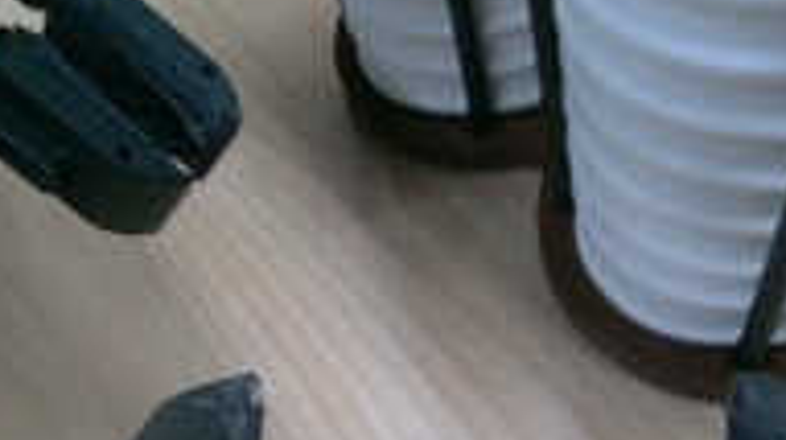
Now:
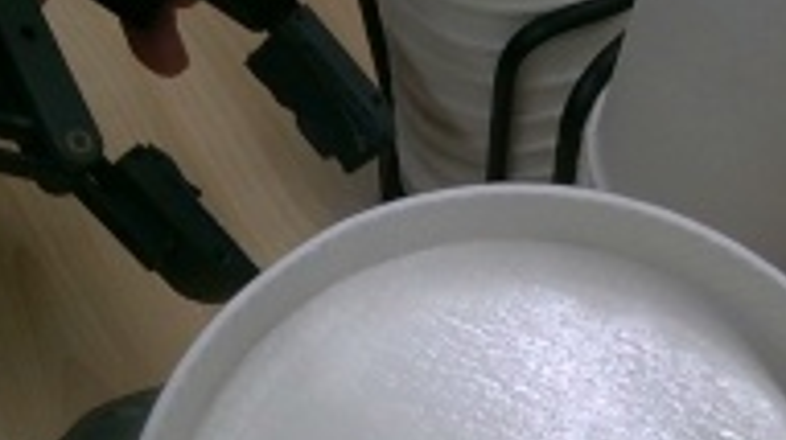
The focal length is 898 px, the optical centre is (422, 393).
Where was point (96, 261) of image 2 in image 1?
[14, 235]
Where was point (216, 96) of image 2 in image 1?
hidden
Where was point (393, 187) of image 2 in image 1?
[353, 73]
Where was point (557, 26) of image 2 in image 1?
out of view
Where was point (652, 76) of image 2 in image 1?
out of view
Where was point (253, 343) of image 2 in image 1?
moved
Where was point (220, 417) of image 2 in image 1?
moved
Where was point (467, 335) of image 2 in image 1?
out of view
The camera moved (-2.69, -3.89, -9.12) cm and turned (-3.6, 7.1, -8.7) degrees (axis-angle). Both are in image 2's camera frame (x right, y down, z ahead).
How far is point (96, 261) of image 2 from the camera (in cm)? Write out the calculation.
In image 1: (14, 235)
Lens distortion: small
Without the rotation = (14, 235) rotated by (3.6, -7.1, 8.7) degrees = (-100, 89)
Shift in x = -100 - 96 = -196 px
Pixels from centre = -100 - 422 = -522 px
Depth = (focal length * move right - pixels from centre * move ahead) / shift = (898 * (-2.69) - (-522) * (-9.12)) / (-196) = (-2415.62 - 4760.64) / (-196) = -7176.26 / (-196) = 36.6 cm
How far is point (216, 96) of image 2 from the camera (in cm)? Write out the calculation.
In image 1: hidden, so can't triangulate
Depth by eye ~ 39.7 cm
